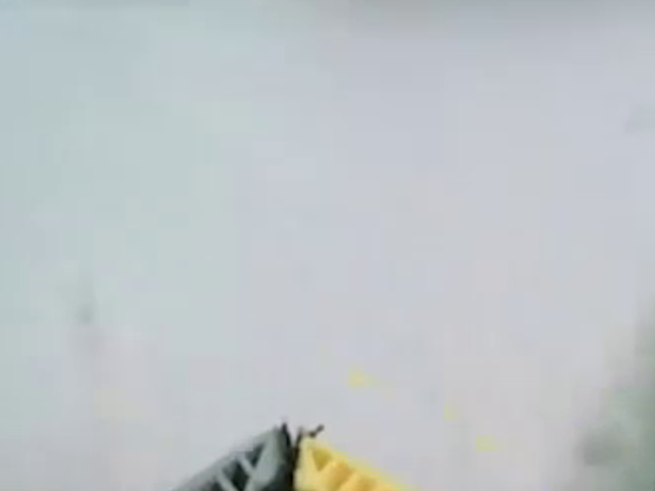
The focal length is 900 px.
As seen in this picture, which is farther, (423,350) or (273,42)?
(273,42)

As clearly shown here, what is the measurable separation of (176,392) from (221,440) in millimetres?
25

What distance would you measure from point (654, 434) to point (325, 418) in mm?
101

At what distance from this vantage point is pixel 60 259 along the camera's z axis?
1.124ft

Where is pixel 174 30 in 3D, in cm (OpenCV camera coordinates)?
(-7.1, -9.9, 42.6)

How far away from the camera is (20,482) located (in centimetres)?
28.4

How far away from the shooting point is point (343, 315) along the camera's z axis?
311 millimetres

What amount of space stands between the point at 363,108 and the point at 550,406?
0.16 metres

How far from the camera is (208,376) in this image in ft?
0.99

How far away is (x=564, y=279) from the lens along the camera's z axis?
31.0 centimetres

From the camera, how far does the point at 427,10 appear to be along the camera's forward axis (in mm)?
415

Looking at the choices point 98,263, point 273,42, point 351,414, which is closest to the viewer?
point 351,414

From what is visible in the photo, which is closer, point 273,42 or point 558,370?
point 558,370

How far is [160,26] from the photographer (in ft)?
1.41

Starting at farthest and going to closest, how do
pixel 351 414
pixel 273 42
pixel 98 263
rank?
pixel 273 42
pixel 98 263
pixel 351 414

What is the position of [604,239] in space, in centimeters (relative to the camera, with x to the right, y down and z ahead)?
(9.9, -0.2, 31.9)

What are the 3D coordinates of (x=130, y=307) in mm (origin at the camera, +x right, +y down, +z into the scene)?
(-71, 22, 324)

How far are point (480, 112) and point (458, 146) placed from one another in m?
0.02

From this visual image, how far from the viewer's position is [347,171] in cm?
35.5

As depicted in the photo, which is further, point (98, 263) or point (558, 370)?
point (98, 263)

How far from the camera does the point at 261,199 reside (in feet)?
1.15

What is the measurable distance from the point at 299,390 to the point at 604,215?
0.423 feet

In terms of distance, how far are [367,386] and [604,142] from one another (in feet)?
0.46
